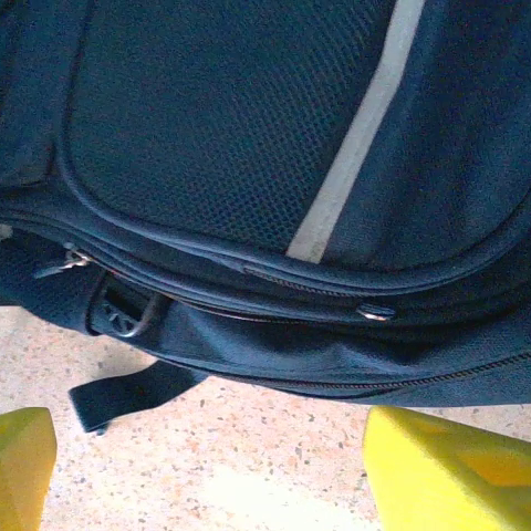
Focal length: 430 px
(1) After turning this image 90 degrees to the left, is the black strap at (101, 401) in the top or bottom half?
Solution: bottom
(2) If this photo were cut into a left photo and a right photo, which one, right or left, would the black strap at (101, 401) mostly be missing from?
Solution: right
